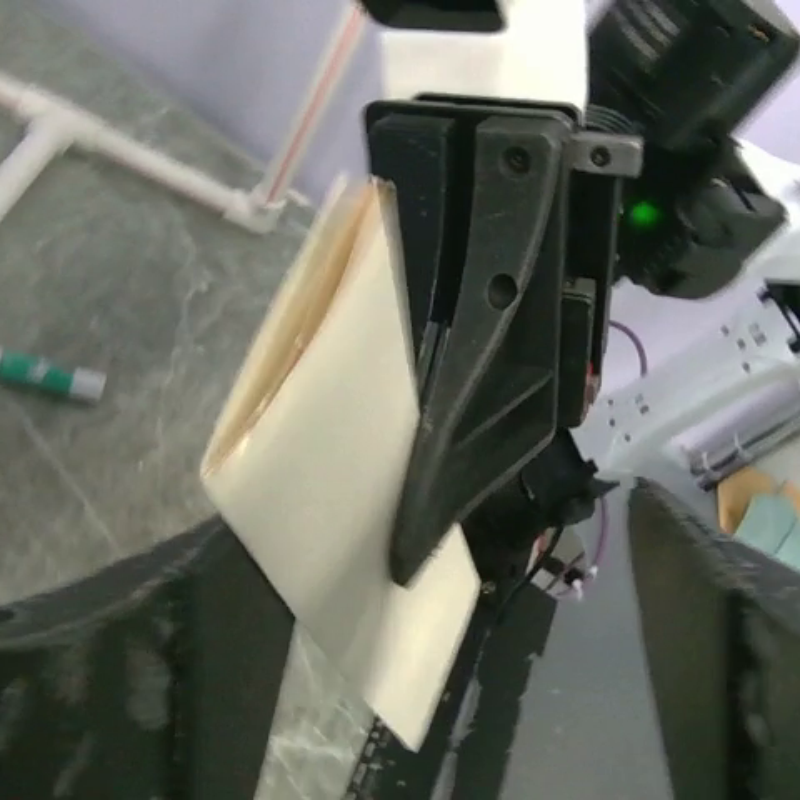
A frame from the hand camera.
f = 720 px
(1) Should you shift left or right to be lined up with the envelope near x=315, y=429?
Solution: Left, judging by the image.
